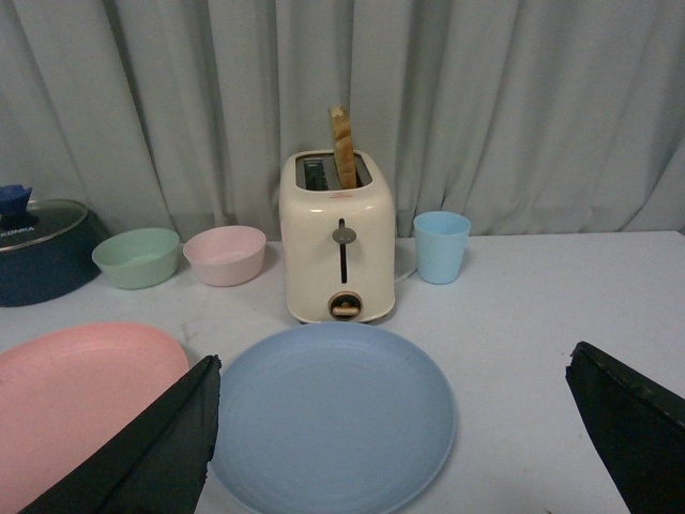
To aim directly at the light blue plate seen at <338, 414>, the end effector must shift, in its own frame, down.
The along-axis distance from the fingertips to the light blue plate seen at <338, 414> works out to 20.6 cm.
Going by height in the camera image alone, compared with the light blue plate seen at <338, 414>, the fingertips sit higher.
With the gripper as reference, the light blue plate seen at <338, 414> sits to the left.
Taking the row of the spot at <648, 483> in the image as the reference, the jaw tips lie above it.
